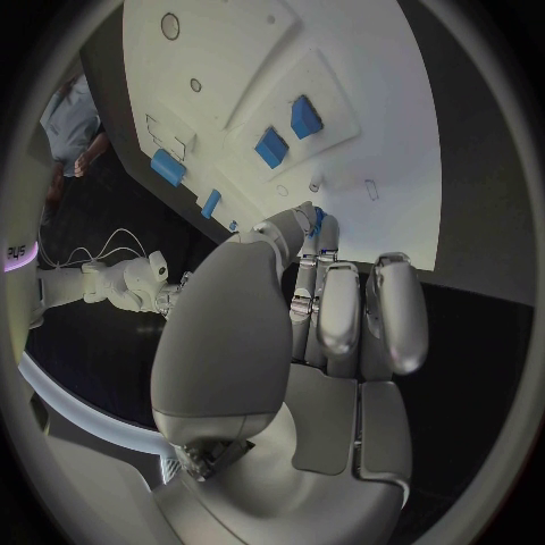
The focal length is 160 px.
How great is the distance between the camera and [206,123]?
0.129 m

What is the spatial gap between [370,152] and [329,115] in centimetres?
3.8

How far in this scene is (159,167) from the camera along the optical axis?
0.194 metres

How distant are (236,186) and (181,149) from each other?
0.092m

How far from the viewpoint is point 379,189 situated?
0.107 meters

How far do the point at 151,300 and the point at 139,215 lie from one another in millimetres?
573

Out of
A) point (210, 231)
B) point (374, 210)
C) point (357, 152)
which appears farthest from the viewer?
point (210, 231)

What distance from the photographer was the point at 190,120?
0.428 ft

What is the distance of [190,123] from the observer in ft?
0.439

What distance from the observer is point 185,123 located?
135 mm

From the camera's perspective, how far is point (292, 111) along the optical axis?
3.11 inches

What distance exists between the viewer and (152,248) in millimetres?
670

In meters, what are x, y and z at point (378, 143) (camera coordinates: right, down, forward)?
(0.073, -0.072, 0.078)

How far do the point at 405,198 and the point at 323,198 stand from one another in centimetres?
8.5

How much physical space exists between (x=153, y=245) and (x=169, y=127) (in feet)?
2.466

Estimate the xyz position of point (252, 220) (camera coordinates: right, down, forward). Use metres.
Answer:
(-0.039, -0.075, 0.270)

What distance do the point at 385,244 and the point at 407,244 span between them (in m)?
0.027

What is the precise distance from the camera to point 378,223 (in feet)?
0.449

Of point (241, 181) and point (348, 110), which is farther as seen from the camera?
point (241, 181)

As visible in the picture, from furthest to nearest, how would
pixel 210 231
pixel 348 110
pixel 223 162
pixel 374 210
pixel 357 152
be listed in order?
pixel 210 231 → pixel 223 162 → pixel 374 210 → pixel 357 152 → pixel 348 110

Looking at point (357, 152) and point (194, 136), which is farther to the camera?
point (194, 136)

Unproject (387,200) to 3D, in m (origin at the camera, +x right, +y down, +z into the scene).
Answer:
(0.102, -0.052, 0.110)

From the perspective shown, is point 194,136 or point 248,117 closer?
point 248,117
